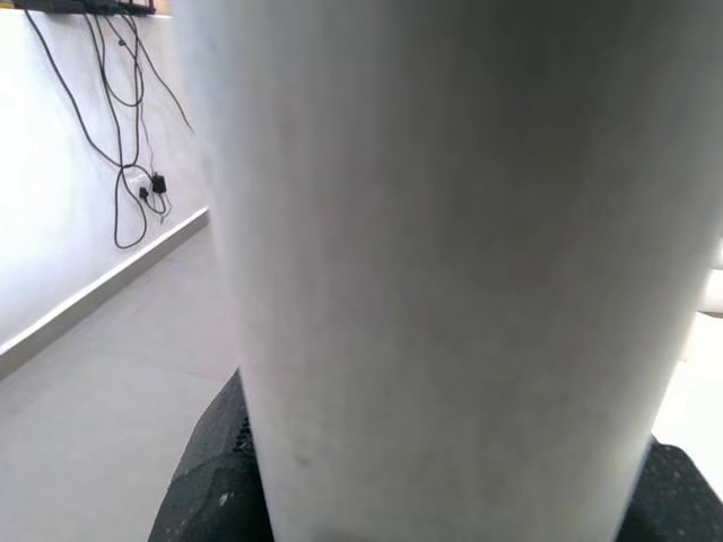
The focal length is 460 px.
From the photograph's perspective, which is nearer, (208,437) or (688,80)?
(688,80)

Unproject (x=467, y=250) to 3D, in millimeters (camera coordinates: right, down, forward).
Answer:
(11, -2, 47)

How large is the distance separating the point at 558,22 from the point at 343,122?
0.021 metres

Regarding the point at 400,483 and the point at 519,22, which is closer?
the point at 519,22

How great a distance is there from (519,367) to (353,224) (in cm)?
2.5

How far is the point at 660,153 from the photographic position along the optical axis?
0.045 metres

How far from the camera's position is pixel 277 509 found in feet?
0.214

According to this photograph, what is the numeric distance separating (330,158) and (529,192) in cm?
2.0

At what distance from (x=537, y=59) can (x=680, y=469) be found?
0.205 ft

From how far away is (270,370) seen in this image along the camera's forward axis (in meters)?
0.060

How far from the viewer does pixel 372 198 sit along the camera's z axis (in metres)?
0.047

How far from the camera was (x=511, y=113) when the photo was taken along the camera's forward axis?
42 mm

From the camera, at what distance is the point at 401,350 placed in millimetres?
53

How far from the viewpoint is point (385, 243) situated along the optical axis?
0.048m

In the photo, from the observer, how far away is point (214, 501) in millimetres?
61

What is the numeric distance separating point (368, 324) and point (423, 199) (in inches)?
0.62

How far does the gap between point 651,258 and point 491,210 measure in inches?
0.77

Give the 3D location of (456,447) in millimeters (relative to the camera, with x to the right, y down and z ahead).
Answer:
(12, 23, 57)

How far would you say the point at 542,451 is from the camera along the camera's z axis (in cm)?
5.8

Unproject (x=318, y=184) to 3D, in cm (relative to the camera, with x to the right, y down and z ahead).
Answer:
(-0.5, -0.9, 4.8)

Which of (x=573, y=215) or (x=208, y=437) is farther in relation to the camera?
(x=208, y=437)
